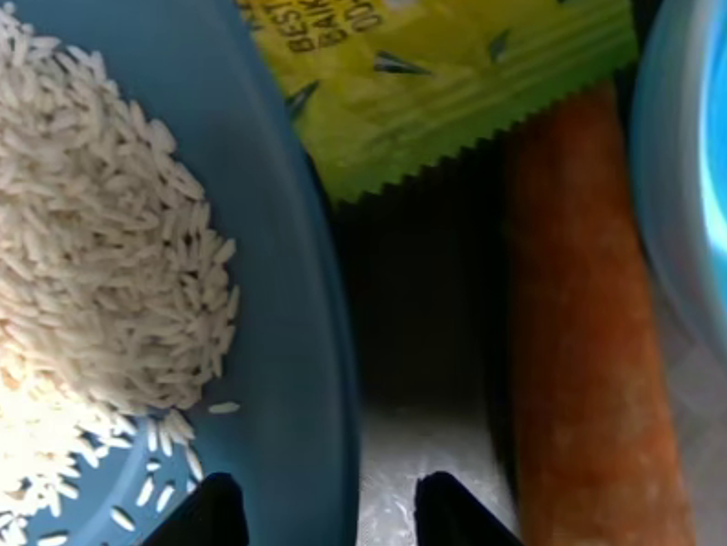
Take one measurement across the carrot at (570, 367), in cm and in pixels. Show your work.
Actual size ≈ 2.2 cm
Edge pixels: (510, 378), (660, 351)
Size in pixels = sqrt((660 - 510)^2 + (378 - 351)^2) = 152 px
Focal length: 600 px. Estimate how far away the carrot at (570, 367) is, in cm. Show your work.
Depth = focal length * actual size / size in pixels = 600 * 2.2 / 152 = 8.7 cm
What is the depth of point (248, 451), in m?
0.113
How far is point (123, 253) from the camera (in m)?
0.110
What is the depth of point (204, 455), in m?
0.118
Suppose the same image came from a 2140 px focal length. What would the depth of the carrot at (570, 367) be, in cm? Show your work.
Depth = focal length * actual size / size in pixels = 2140 * 2.2 / 152 = 31.0 cm
